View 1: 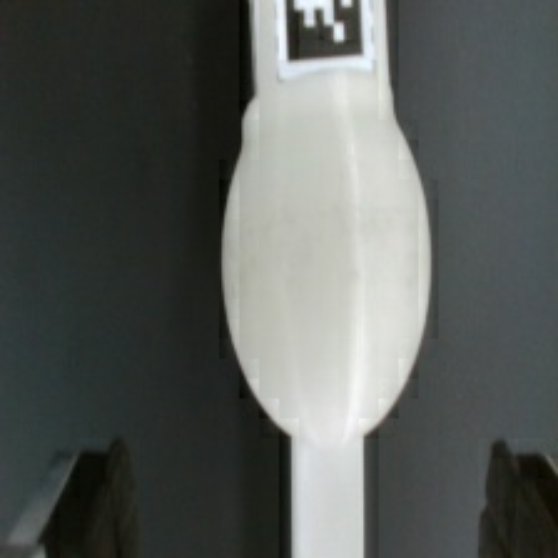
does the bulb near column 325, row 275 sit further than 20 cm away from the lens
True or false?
False.
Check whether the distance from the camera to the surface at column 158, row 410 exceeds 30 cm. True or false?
False.
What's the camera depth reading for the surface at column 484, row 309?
15.3 cm.
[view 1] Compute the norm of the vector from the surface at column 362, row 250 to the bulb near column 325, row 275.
0.9 cm.
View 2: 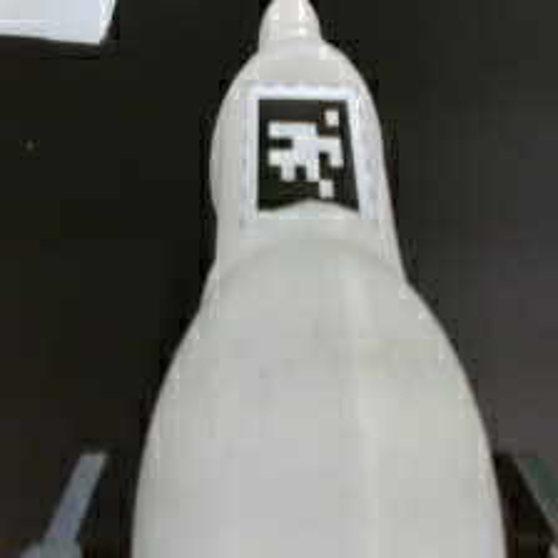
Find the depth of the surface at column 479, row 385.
11.3 cm.
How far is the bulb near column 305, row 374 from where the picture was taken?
5.1 cm.
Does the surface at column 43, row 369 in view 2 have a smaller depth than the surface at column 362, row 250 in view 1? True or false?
False.
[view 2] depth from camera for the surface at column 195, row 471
4.3 cm.
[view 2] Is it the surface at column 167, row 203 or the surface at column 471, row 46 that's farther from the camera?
The surface at column 471, row 46.
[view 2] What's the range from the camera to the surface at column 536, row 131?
14.2 cm.
